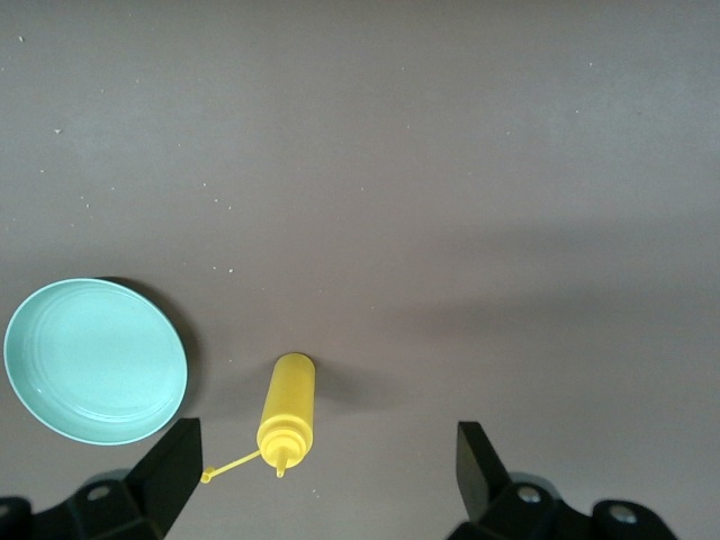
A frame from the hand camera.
The distance between the lens and pixel 618,104 is 0.438 m.
The distance between the lens and pixel 579,178 is 0.455 m.
The distance between the lens and pixel 248,433 is 0.524 m.
The distance between the lens and pixel 20,384 is 0.484 m.
The distance between the lens and pixel 147,152 is 0.448 m.
The distance between the lens and pixel 673,422 is 0.521 m.
Pixel 248,433 and pixel 673,422 are 0.514 m apart.
